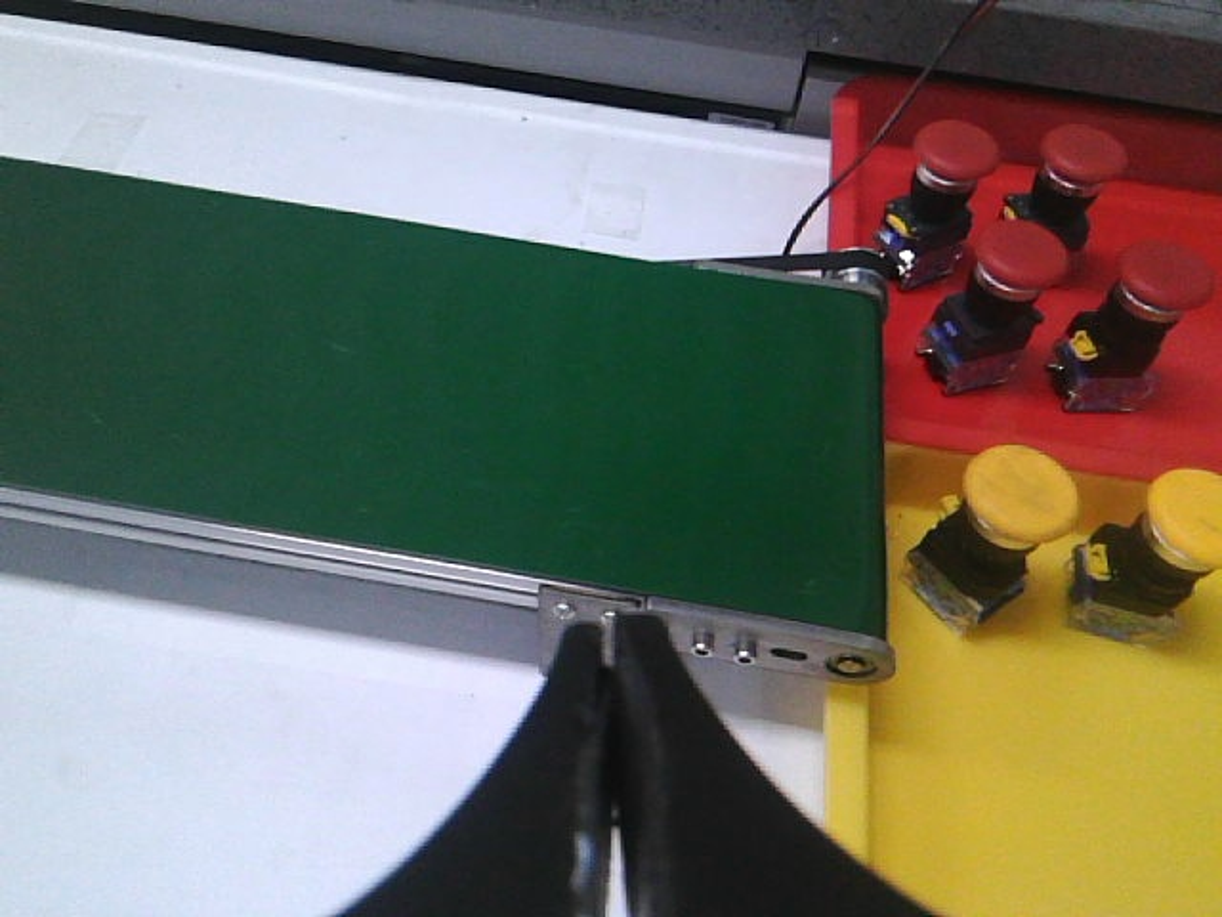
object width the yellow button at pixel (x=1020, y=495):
3.6 centimetres
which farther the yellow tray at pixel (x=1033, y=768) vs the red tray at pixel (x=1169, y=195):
the red tray
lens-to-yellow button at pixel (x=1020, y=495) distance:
31.4 centimetres
